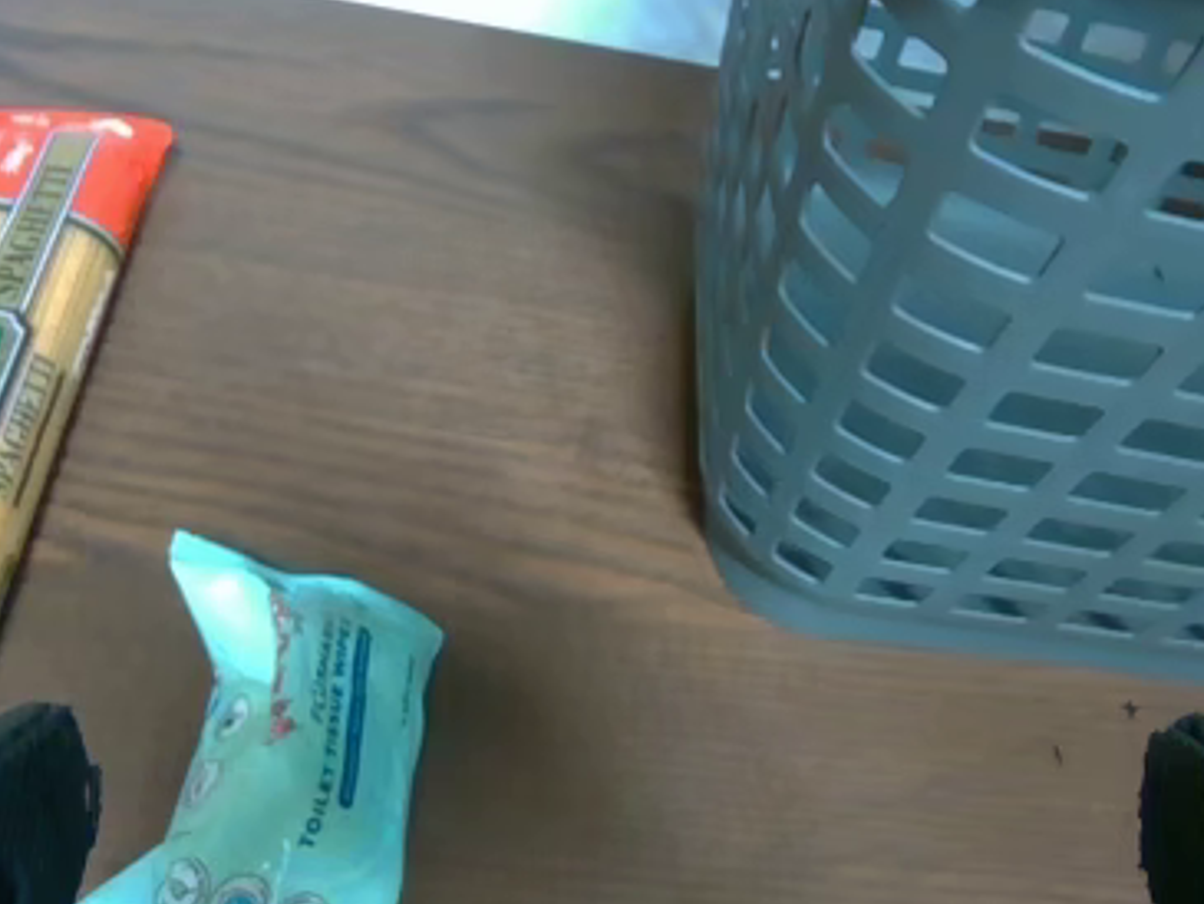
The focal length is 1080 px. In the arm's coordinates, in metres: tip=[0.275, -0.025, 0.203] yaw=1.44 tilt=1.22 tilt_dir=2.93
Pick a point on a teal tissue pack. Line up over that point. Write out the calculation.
Teal tissue pack: at (268, 770)
Going straight down, the gripper lands: below the picture
Gap right in the picture ≈ -0.047 m
Gap up in the picture ≈ 0.064 m
Picture right, in the arm's axes = (cos(yaw), sin(yaw)) = (cos(1.44), sin(1.44)) = (0.130, 0.991)
Picture up, in the arm's axes = (-sin(yaw), cos(yaw)) = (-0.991, 0.130)
Move = gap right × picture right + gap up × picture up = -0.047 × (0.130, 0.991) + 0.064 × (-0.991, 0.130) = (-0.070, -0.038) m
Target = tip + move = (0.275, -0.025) + (-0.070, -0.038) = (0.205, -0.063) m
Distance to move = √((-0.070)² + (-0.038)²) = 0.080 m
Lined up before moving (within 0.02 m)? 0.080 ≥ 0.02, so no
